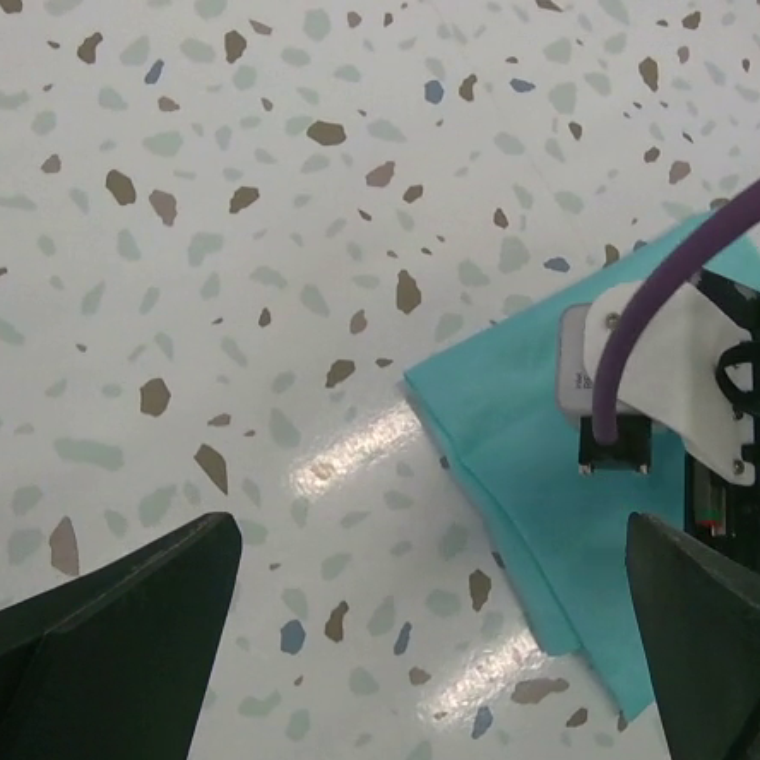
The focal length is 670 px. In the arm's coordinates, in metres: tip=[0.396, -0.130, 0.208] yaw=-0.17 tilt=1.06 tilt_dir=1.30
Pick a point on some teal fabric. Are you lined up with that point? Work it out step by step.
Teal fabric: at (483, 394)
Spot straight below the gripper: (370, 545)
Offset right in the picture: about 0.058 m
Offset up in the picture: about 0.082 m
Picture right, in the arm's axes = (cos(yaw), sin(yaw)) = (cos(-0.17), sin(-0.17)) = (0.986, -0.169)
Picture up, in the arm's axes = (-sin(yaw), cos(yaw)) = (0.169, 0.986)
Move = offset right * picture right + offset up * picture up = 0.058 * (0.986, -0.169) + 0.082 * (0.169, 0.986) = (0.071, 0.071) m
New position = tip + move = (0.396, -0.130) + (0.071, 0.071) = (0.467, -0.059) m
Distance to move = sqrt(0.071^2 + 0.071^2) = 0.100 m
Lined up (within 0.02 m)? 0.100 >= 0.02, so no
